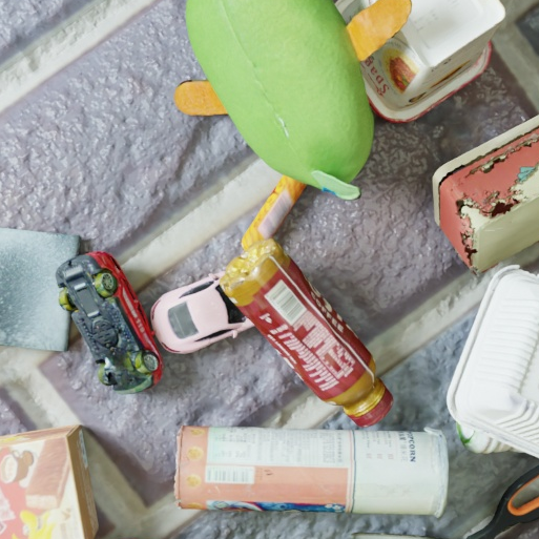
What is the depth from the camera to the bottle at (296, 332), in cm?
77.5
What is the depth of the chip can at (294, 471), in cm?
78.1
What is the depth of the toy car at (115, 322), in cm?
77.3
